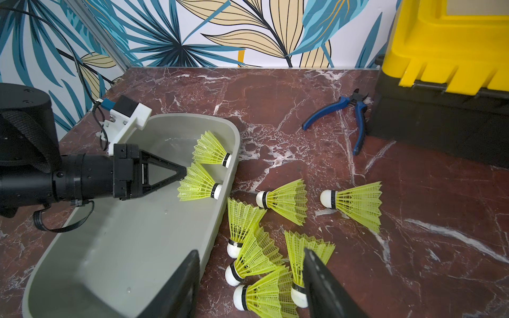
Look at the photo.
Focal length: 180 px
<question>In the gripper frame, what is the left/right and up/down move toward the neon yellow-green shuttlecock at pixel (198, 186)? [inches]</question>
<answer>Left by 3.6 in, down by 3.6 in</answer>
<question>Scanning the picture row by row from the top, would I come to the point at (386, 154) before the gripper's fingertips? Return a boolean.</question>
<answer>True</answer>
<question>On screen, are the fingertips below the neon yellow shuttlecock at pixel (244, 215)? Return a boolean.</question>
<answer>True</answer>
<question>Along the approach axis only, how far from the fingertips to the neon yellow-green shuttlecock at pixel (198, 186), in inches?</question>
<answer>Approx. 7.6 in</answer>
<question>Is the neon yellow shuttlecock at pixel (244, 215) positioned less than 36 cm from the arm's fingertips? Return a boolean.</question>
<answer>True</answer>
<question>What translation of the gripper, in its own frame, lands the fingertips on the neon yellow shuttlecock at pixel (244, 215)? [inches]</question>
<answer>Left by 0.4 in, down by 3.8 in, forward by 5.2 in</answer>
